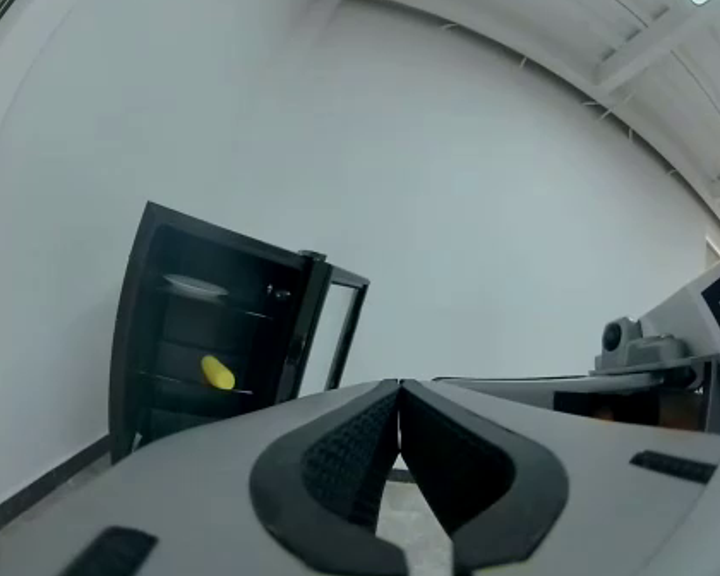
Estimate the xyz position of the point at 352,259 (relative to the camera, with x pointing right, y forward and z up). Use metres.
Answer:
(-0.036, 1.174, 0.128)

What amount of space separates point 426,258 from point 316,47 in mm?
1348

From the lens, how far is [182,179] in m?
0.936

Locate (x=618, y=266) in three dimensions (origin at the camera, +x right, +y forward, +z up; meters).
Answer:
(1.719, 1.241, 0.085)

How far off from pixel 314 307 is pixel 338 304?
12.18 inches

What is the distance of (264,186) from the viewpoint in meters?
1.127

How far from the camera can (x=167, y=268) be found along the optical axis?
593mm

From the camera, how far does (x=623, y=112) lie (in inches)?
41.37

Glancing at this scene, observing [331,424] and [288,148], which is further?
[288,148]

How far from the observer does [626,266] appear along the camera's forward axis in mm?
1247

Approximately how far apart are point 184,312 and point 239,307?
0.223 metres

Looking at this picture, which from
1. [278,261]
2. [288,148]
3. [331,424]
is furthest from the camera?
[288,148]

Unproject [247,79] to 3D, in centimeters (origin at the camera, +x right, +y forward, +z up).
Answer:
(-58.7, 99.3, 98.7)

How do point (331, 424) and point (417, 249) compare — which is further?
point (417, 249)

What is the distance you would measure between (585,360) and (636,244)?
988 mm

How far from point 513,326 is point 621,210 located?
1.261m

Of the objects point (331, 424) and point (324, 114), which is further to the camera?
point (324, 114)

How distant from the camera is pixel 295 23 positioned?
1.070 meters

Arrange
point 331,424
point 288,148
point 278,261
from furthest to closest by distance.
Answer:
point 288,148 > point 278,261 > point 331,424

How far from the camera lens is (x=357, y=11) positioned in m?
1.097

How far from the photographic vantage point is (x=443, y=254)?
118.9 centimetres

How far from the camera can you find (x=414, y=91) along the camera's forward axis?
114.1cm

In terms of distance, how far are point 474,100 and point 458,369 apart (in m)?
1.501
